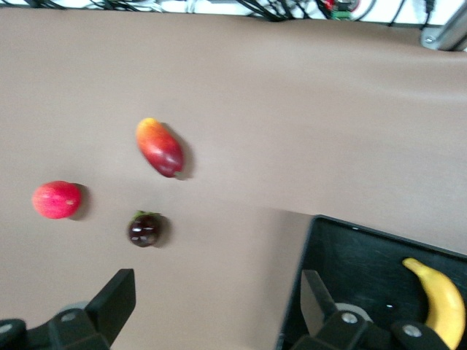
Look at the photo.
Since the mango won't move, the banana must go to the left in the image to meet it.
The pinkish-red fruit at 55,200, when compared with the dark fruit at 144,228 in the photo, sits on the left.
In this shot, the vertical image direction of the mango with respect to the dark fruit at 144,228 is up.
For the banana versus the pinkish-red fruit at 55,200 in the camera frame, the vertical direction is down.
